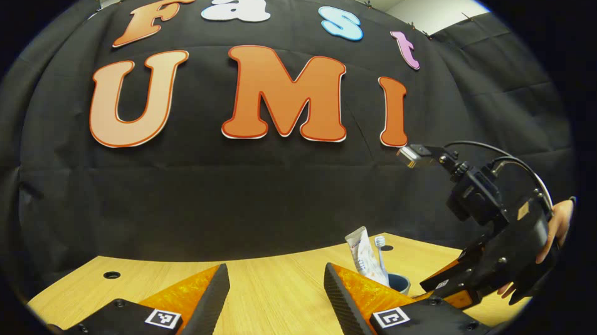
The distance between the lens and pixel x=343, y=298 is 8.9 cm.
Relative to the camera, pixel x=160, y=242 sits at a depth of 41.9 cm.
As the crow flies, pixel x=246, y=34 to pixel x=173, y=88 is 28.9 cm.
The scene depth at pixel x=196, y=118 is 43.9 cm.
